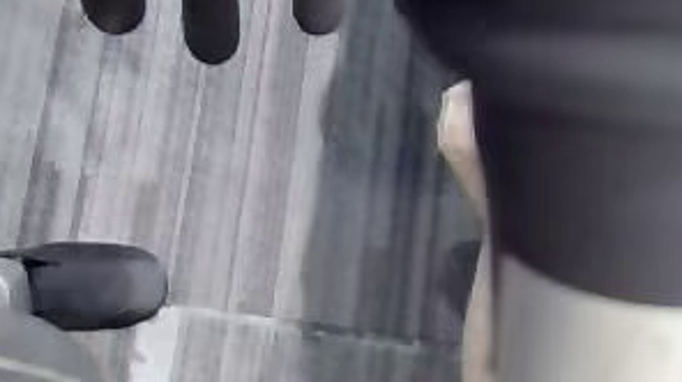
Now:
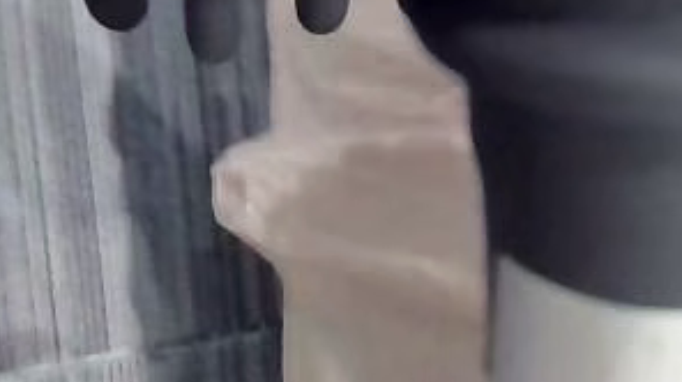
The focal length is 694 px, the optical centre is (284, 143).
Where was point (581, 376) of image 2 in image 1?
on the gripper
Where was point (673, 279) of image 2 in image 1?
on the gripper
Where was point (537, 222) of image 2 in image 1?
on the gripper
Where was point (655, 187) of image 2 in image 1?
on the gripper
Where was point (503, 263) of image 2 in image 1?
on the gripper
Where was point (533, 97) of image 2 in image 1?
on the gripper
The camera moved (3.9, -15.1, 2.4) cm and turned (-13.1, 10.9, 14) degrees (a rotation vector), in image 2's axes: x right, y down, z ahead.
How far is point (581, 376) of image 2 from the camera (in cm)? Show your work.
In image 1: it moves with the camera, so can't triangulate
Depth by eye: about 7.2 cm
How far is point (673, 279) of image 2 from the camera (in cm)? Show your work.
In image 1: it moves with the camera, so can't triangulate
Depth by eye: about 6.5 cm
